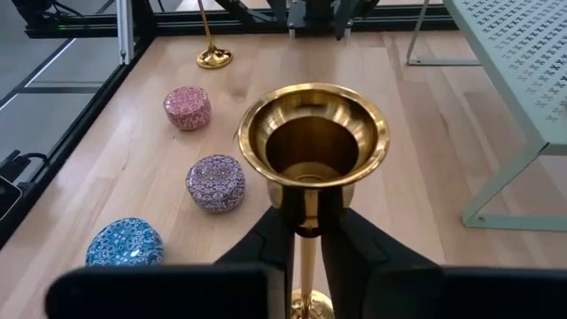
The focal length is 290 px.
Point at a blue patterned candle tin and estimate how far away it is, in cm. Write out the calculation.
Location: (127, 245)
Endpoints: (92, 241), (161, 241)
Size in pixels = 161 - 92 = 69 px
Physical size: about 6.3 cm
Distance from the camera = focal length * physical size / size in pixels = 290 * 6.3 / 69 = 26.5 cm
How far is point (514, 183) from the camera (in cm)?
32.4
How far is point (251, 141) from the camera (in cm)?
7.4
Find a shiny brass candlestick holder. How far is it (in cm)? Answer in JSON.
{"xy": [314, 136], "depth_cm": 8.9}
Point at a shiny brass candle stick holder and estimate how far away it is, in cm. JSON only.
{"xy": [215, 58], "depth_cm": 52.1}
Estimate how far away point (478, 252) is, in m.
0.277
